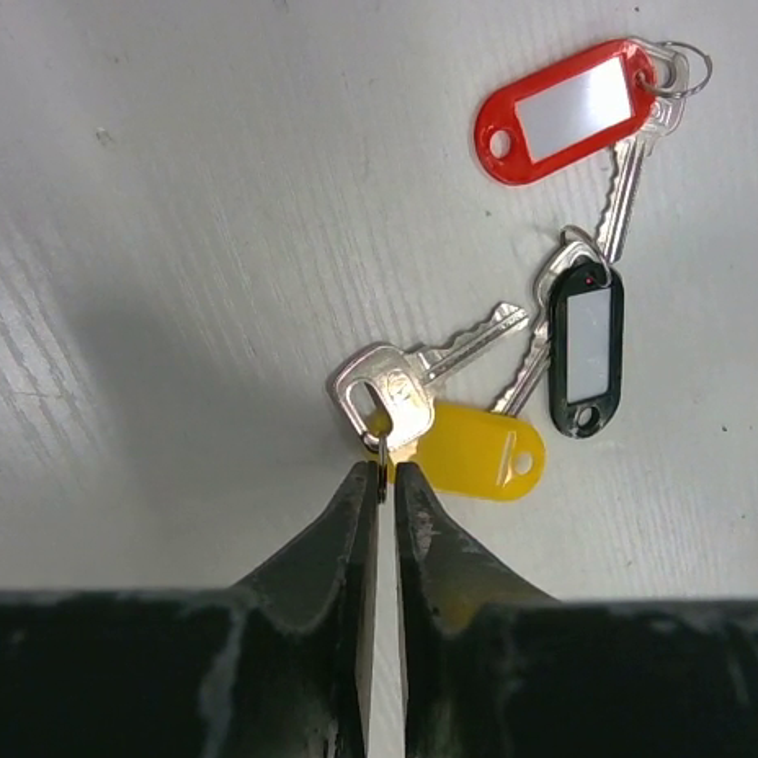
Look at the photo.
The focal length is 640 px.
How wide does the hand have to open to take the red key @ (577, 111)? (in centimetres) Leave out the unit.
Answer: 2
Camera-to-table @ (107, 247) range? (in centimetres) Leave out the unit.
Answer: 12
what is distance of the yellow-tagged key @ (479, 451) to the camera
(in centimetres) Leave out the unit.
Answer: 16
